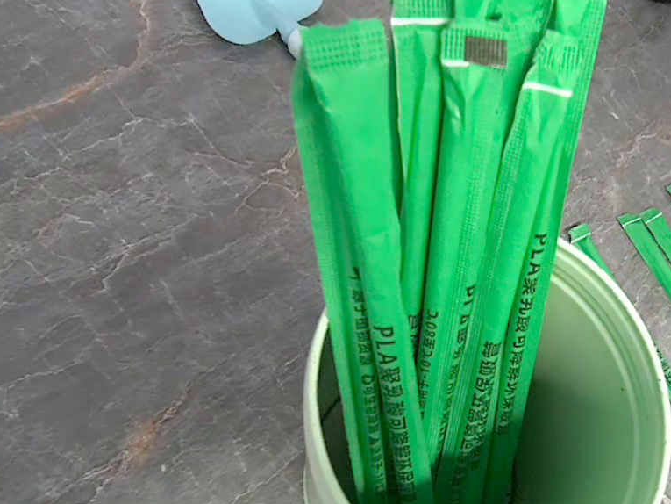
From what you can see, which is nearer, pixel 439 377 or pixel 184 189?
pixel 439 377

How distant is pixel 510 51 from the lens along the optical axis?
0.127 meters

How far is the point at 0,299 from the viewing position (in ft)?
1.059

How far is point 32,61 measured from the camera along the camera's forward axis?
38.0 centimetres

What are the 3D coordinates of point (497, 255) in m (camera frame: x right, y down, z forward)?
(0.039, 0.000, 0.139)

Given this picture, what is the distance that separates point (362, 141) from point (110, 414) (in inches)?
8.58

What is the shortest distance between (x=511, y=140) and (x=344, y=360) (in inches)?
2.76

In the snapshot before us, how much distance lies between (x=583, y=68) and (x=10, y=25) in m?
0.344

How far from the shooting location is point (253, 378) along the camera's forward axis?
0.310m

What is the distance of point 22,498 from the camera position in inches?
11.22

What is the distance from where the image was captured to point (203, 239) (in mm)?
341

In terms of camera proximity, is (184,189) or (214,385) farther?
(184,189)

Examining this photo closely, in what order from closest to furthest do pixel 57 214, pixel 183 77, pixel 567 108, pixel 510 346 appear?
pixel 567 108, pixel 510 346, pixel 57 214, pixel 183 77

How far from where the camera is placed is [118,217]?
344mm

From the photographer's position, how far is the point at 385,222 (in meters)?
0.136

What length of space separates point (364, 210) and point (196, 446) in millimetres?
197

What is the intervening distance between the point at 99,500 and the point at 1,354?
7.7 centimetres

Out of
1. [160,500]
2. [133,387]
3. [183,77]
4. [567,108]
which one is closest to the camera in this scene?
[567,108]

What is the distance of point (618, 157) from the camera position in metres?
0.385

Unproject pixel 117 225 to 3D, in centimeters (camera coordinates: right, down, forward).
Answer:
(-10.2, -0.9, 34.2)

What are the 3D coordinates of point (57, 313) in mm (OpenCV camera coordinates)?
(-123, 30, 321)

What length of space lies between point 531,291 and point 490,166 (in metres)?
0.032

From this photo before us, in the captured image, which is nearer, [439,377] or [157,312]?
[439,377]
